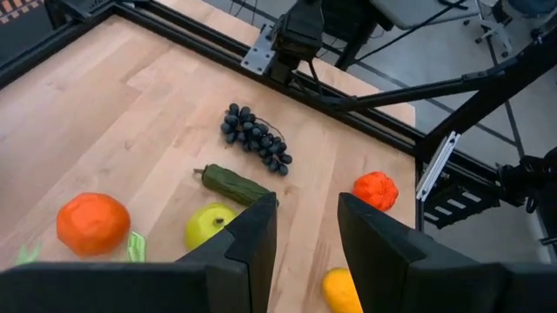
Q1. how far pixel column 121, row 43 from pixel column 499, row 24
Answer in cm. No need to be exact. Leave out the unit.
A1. 462

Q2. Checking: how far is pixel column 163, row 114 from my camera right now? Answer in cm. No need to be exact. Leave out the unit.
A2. 49

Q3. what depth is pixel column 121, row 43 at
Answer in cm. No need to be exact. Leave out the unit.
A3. 54

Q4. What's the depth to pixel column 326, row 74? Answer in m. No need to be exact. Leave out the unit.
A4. 0.70

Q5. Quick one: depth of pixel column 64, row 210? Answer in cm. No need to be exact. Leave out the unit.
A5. 31

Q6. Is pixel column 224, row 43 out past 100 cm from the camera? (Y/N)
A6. N

